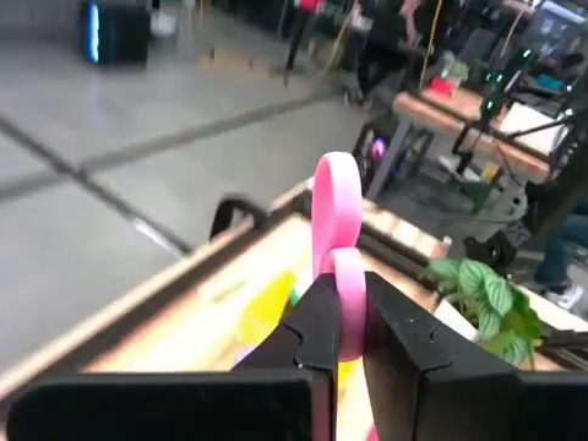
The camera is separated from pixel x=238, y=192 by 7.7ft.
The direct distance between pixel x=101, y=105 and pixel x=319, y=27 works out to 10.3ft.
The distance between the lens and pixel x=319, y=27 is 16.2ft.
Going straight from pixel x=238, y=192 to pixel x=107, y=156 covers 2.6ft.
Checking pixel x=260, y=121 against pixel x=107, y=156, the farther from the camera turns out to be pixel x=260, y=121.
